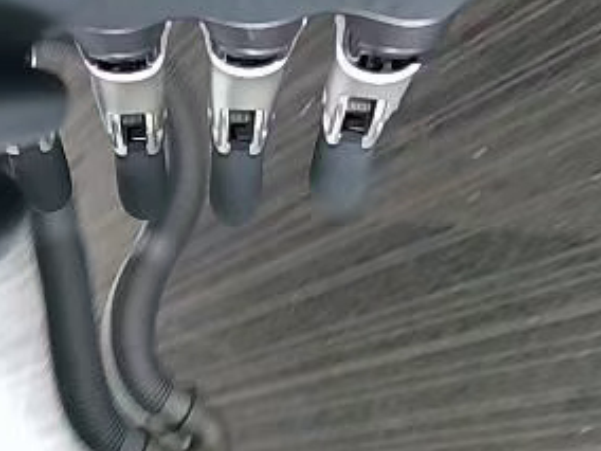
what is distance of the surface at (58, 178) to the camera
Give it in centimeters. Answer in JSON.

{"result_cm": 18.5}

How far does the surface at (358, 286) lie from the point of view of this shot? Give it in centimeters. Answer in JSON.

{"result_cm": 78.4}

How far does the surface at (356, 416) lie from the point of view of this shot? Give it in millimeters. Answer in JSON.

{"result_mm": 846}

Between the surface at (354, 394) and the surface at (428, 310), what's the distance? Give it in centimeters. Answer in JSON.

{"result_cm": 16.2}

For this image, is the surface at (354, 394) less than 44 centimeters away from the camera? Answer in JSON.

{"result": false}

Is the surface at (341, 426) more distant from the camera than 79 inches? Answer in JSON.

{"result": false}

